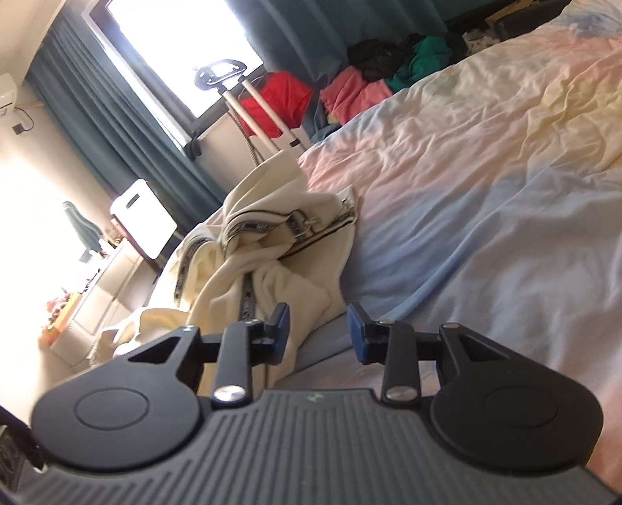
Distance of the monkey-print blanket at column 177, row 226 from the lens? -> This image doesn't seem to have a monkey-print blanket in it.
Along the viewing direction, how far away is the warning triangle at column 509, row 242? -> I can't answer that: there isn't a warning triangle in the photo.
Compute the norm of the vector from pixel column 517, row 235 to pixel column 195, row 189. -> 73.4 inches.
